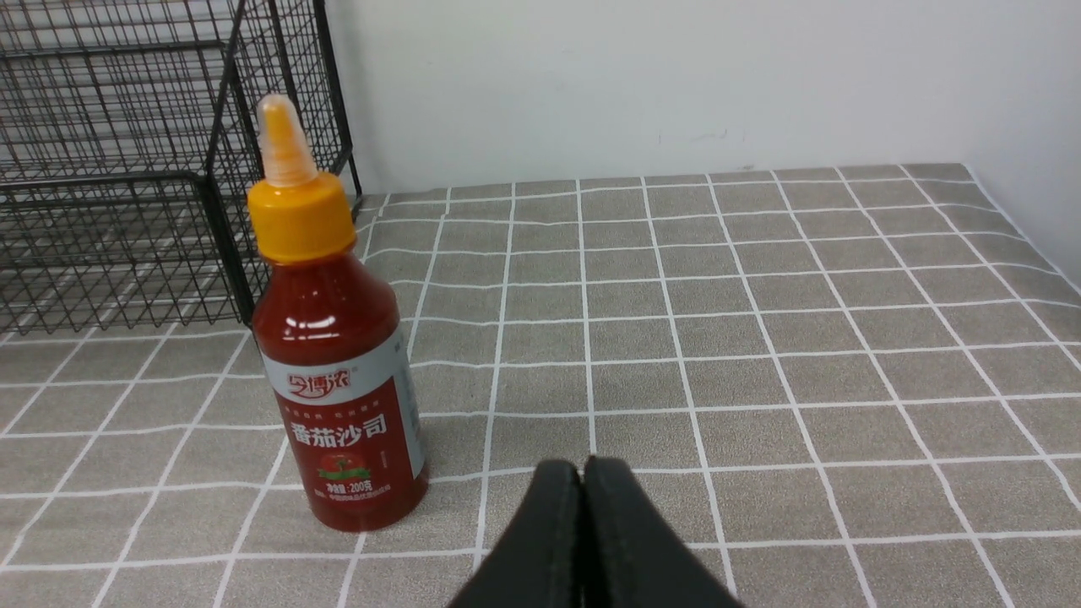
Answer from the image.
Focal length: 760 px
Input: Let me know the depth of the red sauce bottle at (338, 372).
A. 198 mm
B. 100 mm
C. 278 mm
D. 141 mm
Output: C.
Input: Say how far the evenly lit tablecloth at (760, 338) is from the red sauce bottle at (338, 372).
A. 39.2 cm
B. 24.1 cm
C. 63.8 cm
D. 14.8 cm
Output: B.
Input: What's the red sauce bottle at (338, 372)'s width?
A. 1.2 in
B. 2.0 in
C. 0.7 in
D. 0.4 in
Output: B.
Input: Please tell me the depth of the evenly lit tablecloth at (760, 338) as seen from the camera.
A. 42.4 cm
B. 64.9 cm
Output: A.
